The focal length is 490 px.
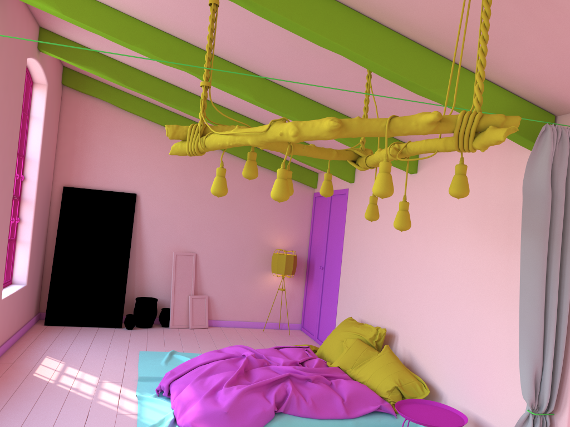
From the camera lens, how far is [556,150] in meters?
3.43

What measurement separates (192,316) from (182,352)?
1569mm

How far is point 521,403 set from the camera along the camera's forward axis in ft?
12.5

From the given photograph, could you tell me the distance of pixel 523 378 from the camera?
11.4ft

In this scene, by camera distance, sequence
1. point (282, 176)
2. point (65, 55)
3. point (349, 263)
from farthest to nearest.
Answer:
point (349, 263), point (65, 55), point (282, 176)

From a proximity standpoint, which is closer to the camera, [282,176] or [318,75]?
[282,176]

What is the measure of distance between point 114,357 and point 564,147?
554cm

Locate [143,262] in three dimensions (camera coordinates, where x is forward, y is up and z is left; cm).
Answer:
(845, -75, 242)

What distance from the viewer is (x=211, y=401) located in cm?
438

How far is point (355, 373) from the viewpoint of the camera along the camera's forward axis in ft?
17.3

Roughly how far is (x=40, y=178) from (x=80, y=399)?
364cm

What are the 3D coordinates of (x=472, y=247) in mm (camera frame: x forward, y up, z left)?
(4564, -264, -1737)

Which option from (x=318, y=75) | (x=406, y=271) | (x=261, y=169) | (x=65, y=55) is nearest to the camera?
(x=318, y=75)

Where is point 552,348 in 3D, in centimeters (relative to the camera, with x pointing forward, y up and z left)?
(340, -89, -184)

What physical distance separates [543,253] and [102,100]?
7183 millimetres

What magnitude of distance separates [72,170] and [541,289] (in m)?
7.19

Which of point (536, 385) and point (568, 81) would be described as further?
point (536, 385)

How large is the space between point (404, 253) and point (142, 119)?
5.11 m

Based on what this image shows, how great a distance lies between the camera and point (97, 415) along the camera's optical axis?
4.54m

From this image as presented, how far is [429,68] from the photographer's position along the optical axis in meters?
3.45

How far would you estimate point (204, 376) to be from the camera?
4949 millimetres

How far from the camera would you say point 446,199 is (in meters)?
5.05

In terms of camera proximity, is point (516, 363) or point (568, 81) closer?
point (568, 81)
